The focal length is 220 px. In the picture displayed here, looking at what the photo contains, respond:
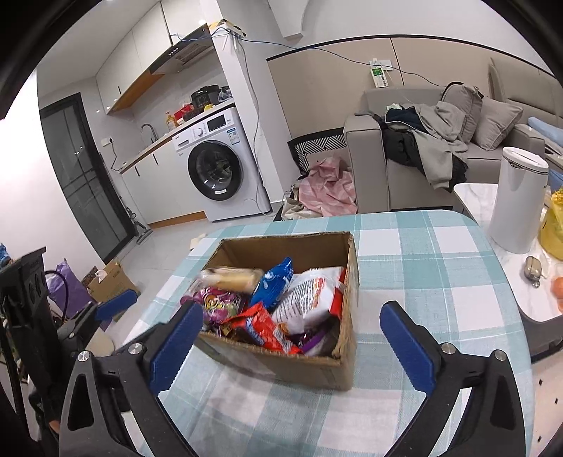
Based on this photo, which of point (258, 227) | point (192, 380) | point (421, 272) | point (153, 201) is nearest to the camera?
point (192, 380)

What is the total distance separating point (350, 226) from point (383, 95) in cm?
140.8

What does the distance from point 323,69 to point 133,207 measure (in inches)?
98.13

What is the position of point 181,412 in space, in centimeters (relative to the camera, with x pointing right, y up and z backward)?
(-15.5, -23.4, -20.1)

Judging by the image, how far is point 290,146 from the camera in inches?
66.87

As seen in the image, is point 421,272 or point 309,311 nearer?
point 309,311

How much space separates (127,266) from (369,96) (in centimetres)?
268.2

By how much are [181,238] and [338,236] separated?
74.23 inches

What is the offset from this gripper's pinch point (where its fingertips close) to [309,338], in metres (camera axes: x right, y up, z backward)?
(0.015, -0.051, -0.057)

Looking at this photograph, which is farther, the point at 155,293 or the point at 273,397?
the point at 155,293

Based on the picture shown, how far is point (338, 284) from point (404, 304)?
5.19 inches

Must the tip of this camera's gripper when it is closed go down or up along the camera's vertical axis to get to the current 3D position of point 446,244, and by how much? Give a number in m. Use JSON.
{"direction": "up", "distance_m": 0.036}

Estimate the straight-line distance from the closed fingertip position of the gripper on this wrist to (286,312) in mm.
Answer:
74

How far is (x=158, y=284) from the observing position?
132.3 cm

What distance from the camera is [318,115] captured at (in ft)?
5.123

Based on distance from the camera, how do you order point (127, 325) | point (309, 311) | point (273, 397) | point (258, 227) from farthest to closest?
point (127, 325)
point (258, 227)
point (273, 397)
point (309, 311)

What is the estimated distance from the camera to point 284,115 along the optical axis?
5.315 ft

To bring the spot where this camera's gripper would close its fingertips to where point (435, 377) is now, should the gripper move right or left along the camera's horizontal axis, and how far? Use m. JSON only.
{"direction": "right", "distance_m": 0.048}

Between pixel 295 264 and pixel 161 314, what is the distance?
314mm

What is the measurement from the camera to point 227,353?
19.5cm

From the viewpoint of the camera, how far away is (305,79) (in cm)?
137.5

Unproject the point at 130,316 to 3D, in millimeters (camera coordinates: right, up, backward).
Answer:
(-1125, -509, -1130)

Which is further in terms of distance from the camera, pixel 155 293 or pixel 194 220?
pixel 194 220

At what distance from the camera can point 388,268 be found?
1.038ft

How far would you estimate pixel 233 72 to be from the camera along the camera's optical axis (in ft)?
3.336

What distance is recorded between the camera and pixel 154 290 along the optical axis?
1.283 meters

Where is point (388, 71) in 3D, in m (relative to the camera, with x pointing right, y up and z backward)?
(0.732, 1.315, -1.130)
